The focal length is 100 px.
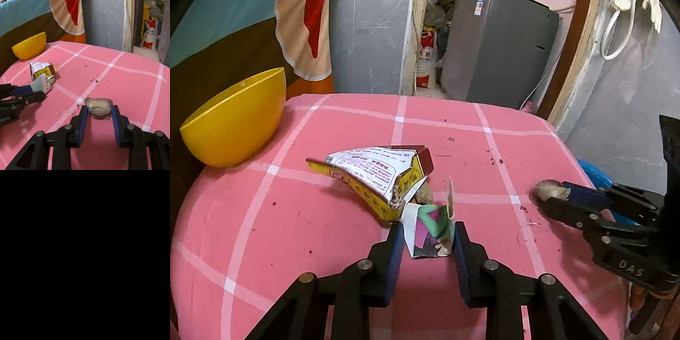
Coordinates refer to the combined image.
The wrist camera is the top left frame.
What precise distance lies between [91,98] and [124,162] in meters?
0.089

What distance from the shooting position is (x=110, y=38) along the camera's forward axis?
0.583m

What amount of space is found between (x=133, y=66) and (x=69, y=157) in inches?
7.48

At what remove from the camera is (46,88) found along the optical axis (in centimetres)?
17.1

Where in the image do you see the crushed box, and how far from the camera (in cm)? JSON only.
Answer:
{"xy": [42, 70], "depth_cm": 17.5}

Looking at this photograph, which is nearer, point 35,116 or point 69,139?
point 69,139

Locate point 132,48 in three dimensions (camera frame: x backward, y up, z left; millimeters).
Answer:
(-609, 275, -340)

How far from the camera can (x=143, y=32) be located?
107.5 centimetres

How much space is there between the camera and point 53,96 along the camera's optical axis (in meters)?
0.166

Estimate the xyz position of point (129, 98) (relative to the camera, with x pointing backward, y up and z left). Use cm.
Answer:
(-12.7, -2.0, -6.4)

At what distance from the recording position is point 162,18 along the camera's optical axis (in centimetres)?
69.9

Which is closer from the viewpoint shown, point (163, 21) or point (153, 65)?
point (153, 65)

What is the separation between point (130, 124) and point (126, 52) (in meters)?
0.204

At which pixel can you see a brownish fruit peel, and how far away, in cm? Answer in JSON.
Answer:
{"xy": [99, 105], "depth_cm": 11.2}

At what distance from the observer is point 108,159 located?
3.06 inches

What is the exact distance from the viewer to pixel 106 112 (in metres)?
0.108

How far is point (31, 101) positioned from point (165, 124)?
20.1 cm

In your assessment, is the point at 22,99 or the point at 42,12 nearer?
the point at 22,99

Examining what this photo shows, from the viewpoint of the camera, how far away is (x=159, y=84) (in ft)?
0.406
